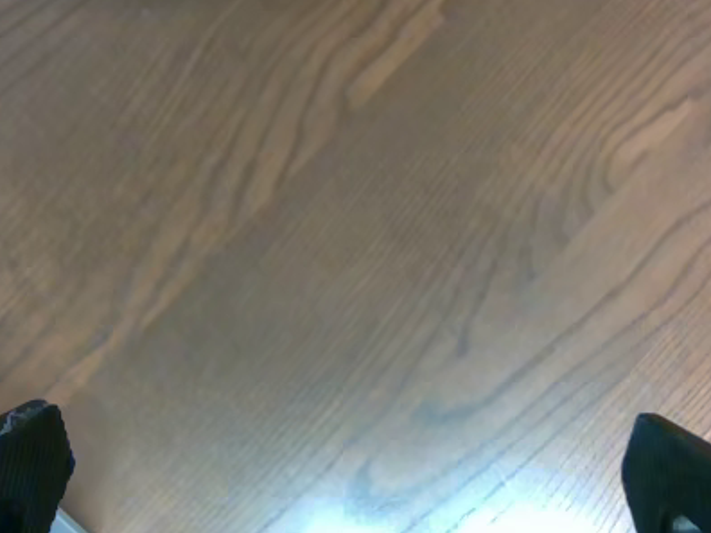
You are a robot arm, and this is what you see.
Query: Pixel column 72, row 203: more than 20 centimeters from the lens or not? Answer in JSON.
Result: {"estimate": true}
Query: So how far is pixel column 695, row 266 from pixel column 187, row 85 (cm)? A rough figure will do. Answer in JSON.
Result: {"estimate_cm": 40}
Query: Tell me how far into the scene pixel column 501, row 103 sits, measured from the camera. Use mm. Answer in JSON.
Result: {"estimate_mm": 433}
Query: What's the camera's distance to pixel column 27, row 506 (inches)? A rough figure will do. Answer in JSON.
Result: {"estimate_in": 3}
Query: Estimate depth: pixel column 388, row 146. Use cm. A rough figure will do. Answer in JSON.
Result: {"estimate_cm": 43}
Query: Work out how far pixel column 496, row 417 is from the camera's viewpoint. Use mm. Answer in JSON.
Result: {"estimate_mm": 428}
